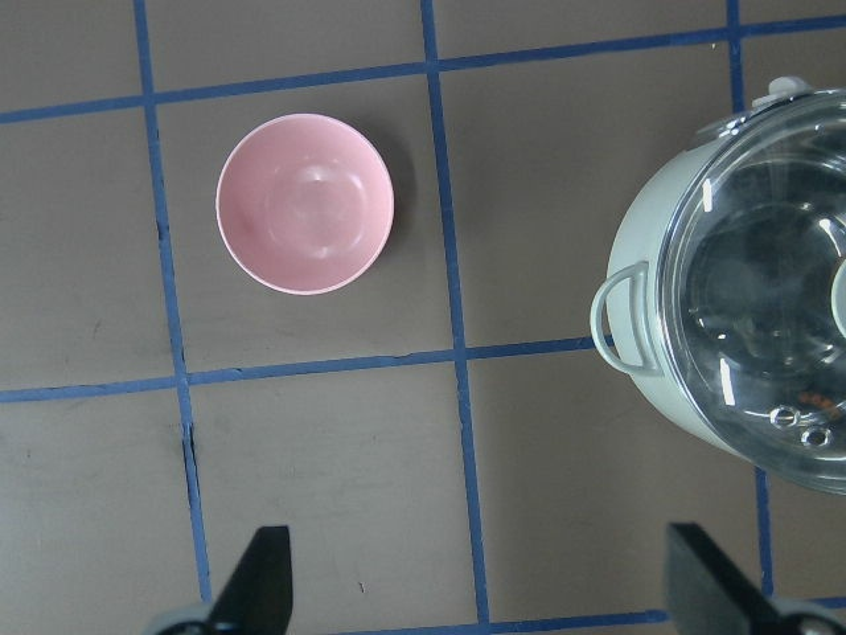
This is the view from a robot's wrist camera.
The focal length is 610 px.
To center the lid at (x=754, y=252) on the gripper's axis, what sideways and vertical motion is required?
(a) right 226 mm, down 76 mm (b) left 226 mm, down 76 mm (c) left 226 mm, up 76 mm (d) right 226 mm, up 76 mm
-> d
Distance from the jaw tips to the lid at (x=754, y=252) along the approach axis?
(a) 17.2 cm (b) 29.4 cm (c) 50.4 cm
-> b
